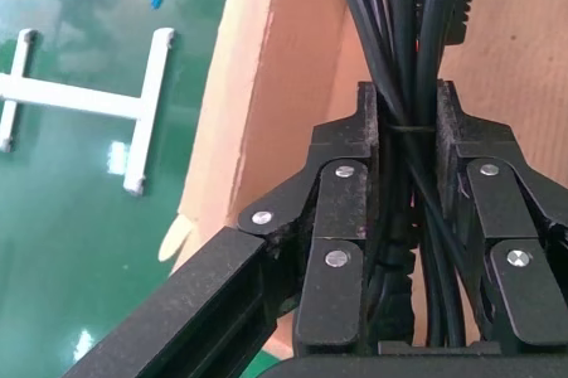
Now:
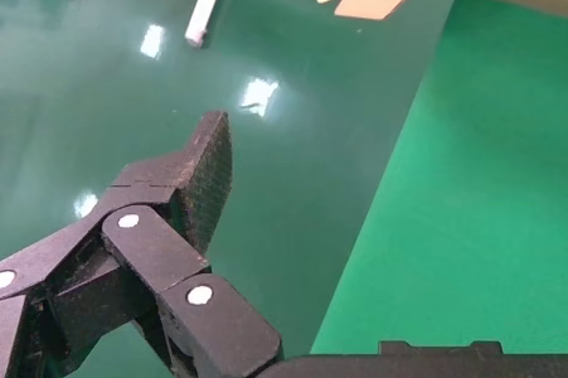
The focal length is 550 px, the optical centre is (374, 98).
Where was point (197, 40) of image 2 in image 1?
[136, 189]
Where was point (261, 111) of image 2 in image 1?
hidden
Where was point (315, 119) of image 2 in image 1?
hidden
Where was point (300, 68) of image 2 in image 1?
hidden
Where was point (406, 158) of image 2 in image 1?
out of view
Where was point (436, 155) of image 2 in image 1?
out of view
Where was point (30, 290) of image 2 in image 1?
on the gripper
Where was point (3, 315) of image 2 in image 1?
on the gripper
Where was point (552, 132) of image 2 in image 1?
out of view
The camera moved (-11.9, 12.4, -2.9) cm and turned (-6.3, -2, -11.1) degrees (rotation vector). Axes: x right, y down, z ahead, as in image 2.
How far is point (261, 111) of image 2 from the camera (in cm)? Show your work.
Same point in image 1: hidden, so can't triangulate
Estimated depth ≈ 153.2 cm
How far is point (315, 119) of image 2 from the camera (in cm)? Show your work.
Same point in image 1: hidden, so can't triangulate
Estimated depth ≈ 142.4 cm
